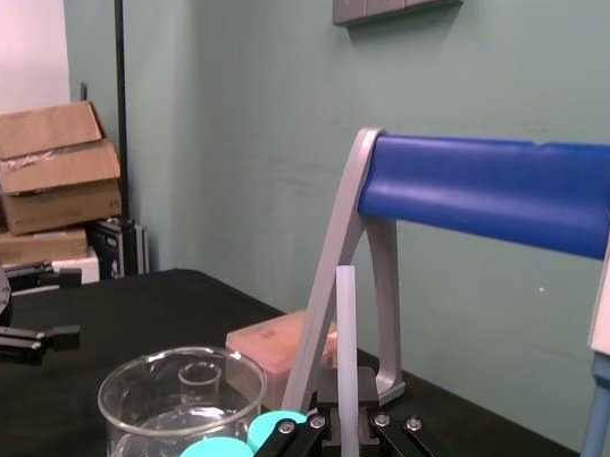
What's the camera's distance to the point at <223, 237>? -> It's 1.36m away.
From this vantage point, how far off is the point at <467, 381>? -> Depth: 0.77m.
From where this photo was taken, how far away is the point at <50, 36>? -> About 2.37m from the camera.
What is the distance between the camera and the point at <220, 234>? -> Close to 1.37m.
What's the distance from my viewpoint to the point at <22, 377>? -> 0.48m or so.
Straight-line distance, the point at <50, 36> to the point at <220, 234>? -> It comes to 1.81m.
The point at <230, 96> is it farther from camera than the point at <166, 129>? True or false? -> false
